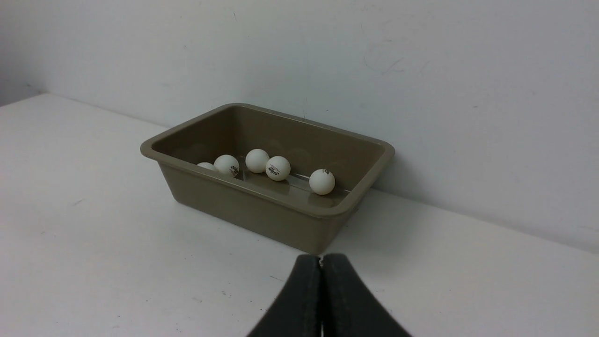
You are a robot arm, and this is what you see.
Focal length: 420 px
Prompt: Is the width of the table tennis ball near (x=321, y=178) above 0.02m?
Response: yes

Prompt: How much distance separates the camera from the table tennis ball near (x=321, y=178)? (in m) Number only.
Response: 0.650

